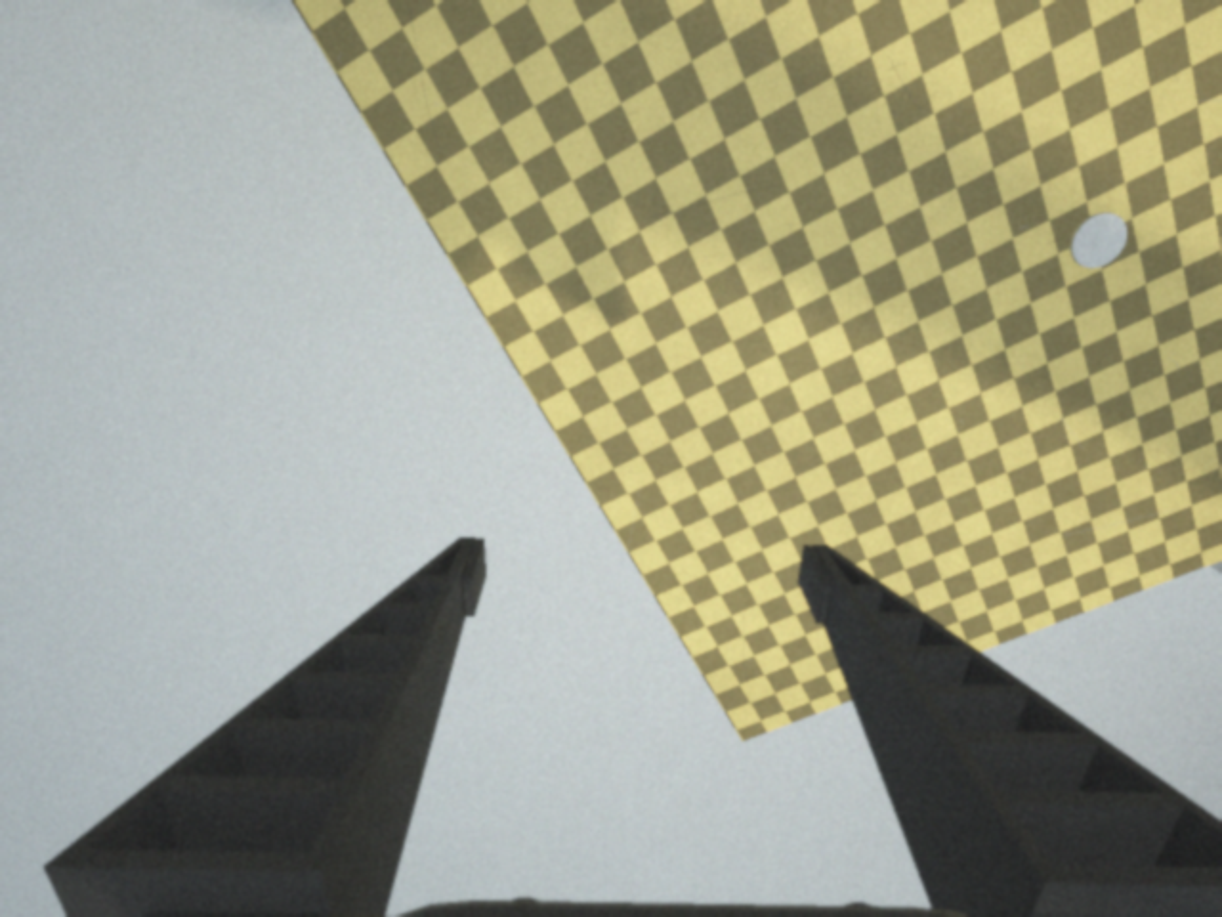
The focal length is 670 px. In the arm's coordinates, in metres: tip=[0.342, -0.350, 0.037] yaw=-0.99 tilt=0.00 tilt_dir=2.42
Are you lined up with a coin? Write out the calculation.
Coin: pixel (1098, 239)
Spot straight below the gripper: (631, 399)
Offset right in the picture ≈ 0.167 m
Offset up in the picture ≈ 0.064 m
Picture right, in the arm's axes = (cos(yaw), sin(yaw)) = (cos(-0.99), sin(-0.99)) = (0.549, -0.836)
Picture up, in the arm's axes = (-sin(yaw), cos(yaw)) = (0.836, 0.549)
Move = offset right * picture right + offset up * picture up = 0.167 * (0.549, -0.836) + 0.064 * (0.836, 0.549) = (0.145, -0.104) m
Goal = tip + move = (0.342, -0.350) + (0.145, -0.104) = (0.487, -0.454) m
Length of the move = sqrt(0.145^2 + (-0.104)^2) = 0.178 m
Lined up (within 0.02 m)? 0.178 >= 0.02, so no
